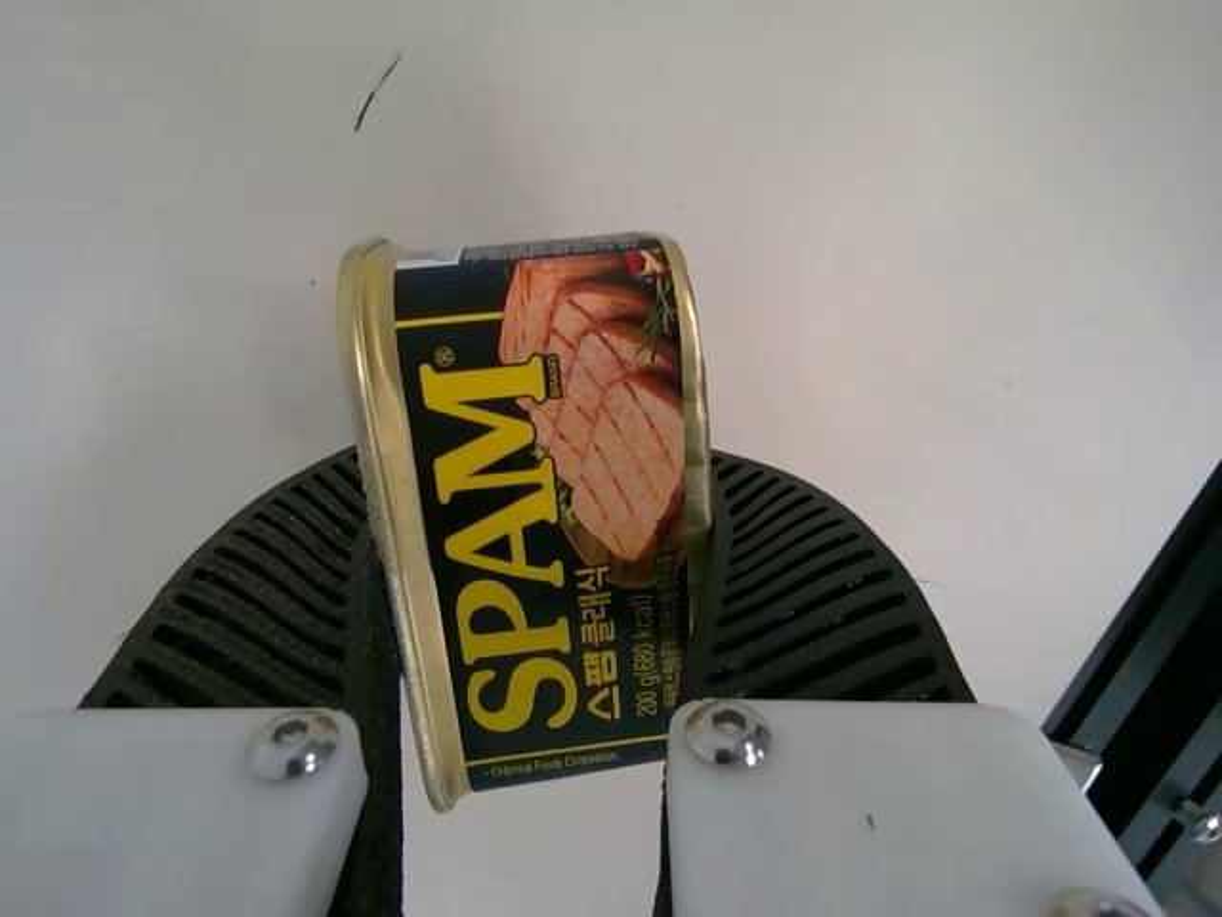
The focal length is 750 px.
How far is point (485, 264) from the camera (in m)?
0.101
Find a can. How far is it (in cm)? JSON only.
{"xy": [527, 377], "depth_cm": 10.1}
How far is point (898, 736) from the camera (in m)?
0.067
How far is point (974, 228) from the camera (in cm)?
21.0
